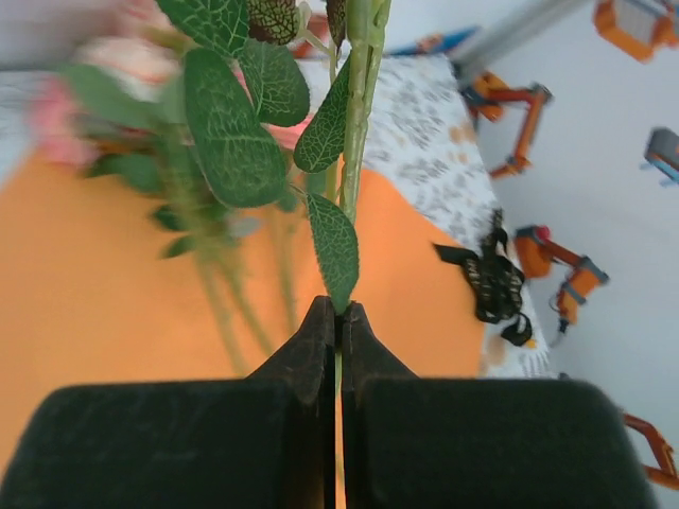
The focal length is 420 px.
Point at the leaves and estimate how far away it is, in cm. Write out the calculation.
Pixel: (228, 127)
Endpoints: (195, 143), (257, 114)
Span in the image = sqrt((257 - 195)**2 + (143 - 114)**2) = 68 px
Real span ~ 1.8 cm
Distance = focal length * real span / span in the image = 420 * 1.8 / 68 = 11.1 cm
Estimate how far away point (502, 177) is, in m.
0.730
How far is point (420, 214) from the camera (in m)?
0.565
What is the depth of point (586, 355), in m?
0.700
